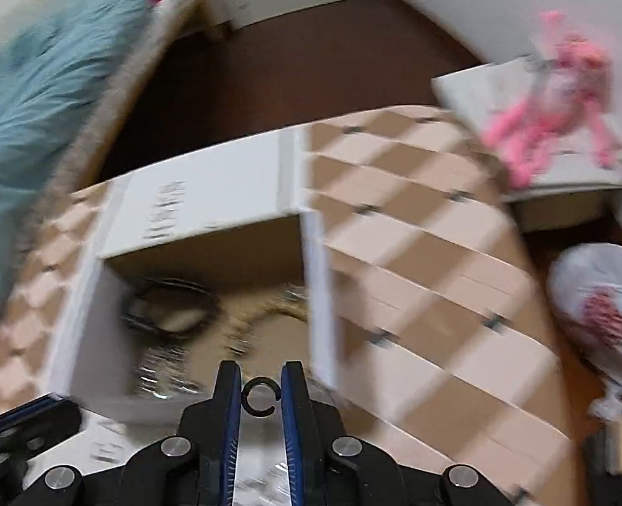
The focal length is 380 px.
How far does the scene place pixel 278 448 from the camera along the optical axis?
0.741ft

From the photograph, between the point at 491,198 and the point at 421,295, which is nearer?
the point at 421,295

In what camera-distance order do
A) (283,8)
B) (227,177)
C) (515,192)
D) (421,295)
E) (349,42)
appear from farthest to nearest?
(283,8) > (349,42) > (515,192) > (227,177) > (421,295)

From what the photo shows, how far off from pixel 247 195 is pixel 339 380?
214 mm

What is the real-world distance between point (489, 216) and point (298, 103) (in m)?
1.180

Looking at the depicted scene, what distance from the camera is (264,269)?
295 mm

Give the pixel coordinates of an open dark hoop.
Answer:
[259, 398]

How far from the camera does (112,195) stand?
45.3 cm

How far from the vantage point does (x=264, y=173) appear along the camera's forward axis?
0.395m

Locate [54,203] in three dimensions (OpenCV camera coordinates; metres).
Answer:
(-0.447, -0.095, 0.557)

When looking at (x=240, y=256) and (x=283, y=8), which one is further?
(x=283, y=8)

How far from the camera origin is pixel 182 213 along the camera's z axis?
391 mm

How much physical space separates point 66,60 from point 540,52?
3.717 ft

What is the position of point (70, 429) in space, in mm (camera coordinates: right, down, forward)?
(-116, 87, 145)

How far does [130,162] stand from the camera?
4.562ft

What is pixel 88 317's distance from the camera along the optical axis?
24.5cm

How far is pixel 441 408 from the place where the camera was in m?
0.219

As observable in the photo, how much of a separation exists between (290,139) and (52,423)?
370 mm
